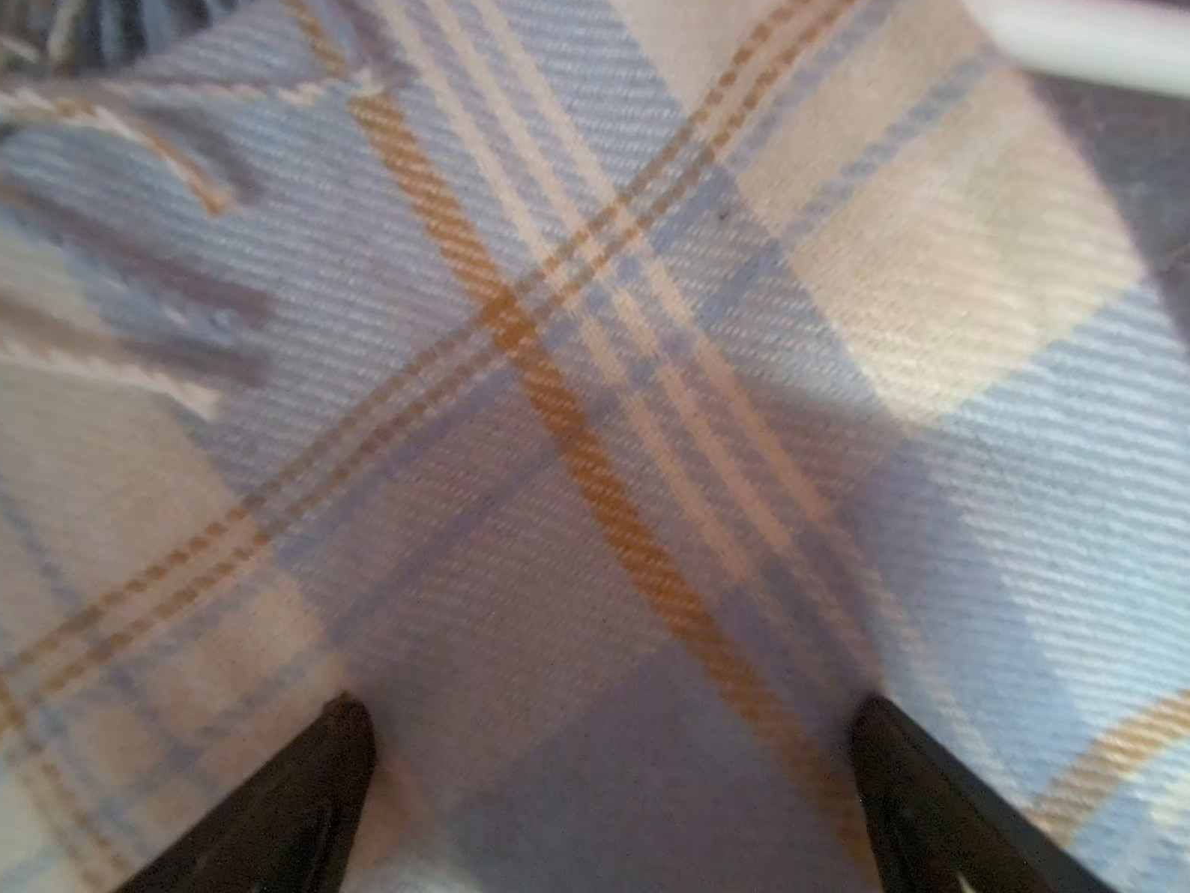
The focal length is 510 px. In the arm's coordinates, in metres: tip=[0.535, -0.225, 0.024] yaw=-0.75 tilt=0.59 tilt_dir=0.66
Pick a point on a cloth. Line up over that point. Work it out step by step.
Cloth: at (716, 419)
Where the gripper would land: (610, 724)
Error right in the picture ≈ 0.019 m
Error up in the picture ≈ 0.053 m
Picture right, in the arm's axes = (cos(yaw), sin(yaw)) = (cos(-0.75), sin(-0.75)) = (0.732, -0.682)
Picture up, in the arm's axes = (-sin(yaw), cos(yaw)) = (0.682, 0.732)
Move = error right * picture right + error up * picture up = 0.019 * (0.732, -0.682) + 0.053 * (0.682, 0.732) = (0.050, 0.026) m
Target = tip + move = (0.535, -0.225) + (0.050, 0.026) = (0.585, -0.199) m
Length of the move = sqrt(0.050^2 + 0.026^2) = 0.056 m
Lined up before the move (within 0.02 m)? 0.056 >= 0.02, so no
